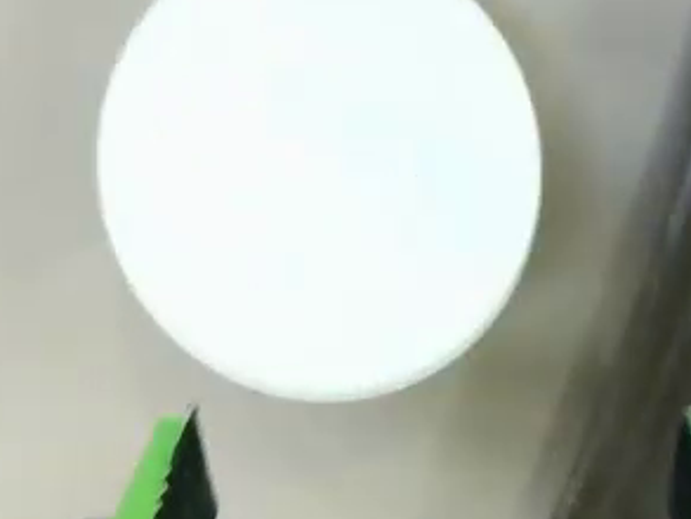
(1) depth from camera for point <543, 272>
Solution: 24.6 cm
(2) How much distance separates the camera from point <666, 62>?
Solution: 22.3 cm
(3) What distance separates point <569, 46> from point <541, 458>?
Solution: 12.6 cm
(4) What's the z-distance of point <397, 447> from the camera?
Solution: 27.1 cm
(5) Point <541, 458> is how far from the camera?
Solution: 25.9 cm
(6) What's the camera depth reading for point <569, 46>?
Solution: 23.0 cm
(7) Distance, point <595, 225> to point <543, 272>?
Solution: 2.1 cm
